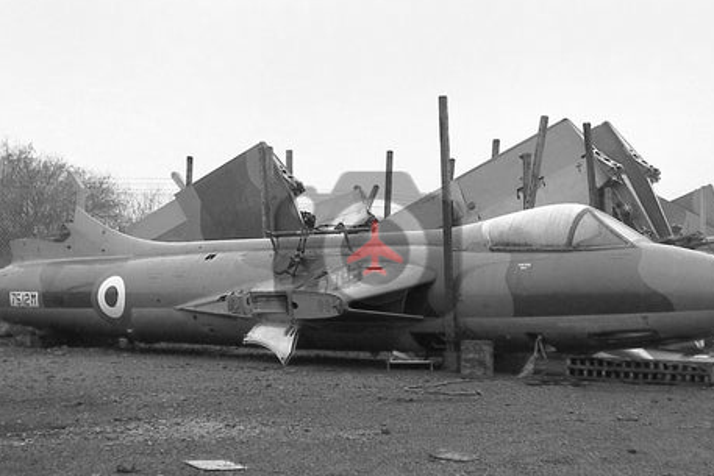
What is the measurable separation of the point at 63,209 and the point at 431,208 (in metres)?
21.2

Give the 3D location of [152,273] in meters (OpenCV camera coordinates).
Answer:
(-2.79, 0.49, 12.56)

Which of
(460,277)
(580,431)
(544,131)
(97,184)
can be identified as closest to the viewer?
(580,431)

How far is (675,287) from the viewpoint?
886 centimetres

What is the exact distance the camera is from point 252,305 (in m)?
11.0

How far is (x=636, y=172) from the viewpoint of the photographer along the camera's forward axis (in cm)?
1704

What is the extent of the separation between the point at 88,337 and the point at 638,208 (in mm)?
9093

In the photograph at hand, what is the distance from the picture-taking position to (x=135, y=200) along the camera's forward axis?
54.9 metres

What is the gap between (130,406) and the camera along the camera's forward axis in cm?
708

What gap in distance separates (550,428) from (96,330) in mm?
8666

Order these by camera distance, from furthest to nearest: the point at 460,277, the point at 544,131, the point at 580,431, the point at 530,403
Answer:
the point at 544,131 → the point at 460,277 → the point at 530,403 → the point at 580,431

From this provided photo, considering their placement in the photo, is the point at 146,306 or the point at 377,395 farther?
the point at 146,306

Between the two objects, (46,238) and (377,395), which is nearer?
(377,395)

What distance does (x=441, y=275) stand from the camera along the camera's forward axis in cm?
1026

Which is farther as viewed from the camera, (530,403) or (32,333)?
(32,333)

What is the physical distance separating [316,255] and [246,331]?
1.31 metres

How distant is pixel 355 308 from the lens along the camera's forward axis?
1026cm

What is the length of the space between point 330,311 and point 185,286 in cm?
271

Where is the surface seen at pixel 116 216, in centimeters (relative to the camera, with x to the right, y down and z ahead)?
(-1189, -108, 4557)

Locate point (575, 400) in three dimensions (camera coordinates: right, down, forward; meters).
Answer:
(1.82, 1.35, 7.62)

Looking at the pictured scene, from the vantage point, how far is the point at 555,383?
892 cm

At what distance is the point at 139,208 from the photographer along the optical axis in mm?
55243

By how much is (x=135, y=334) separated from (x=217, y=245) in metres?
1.74
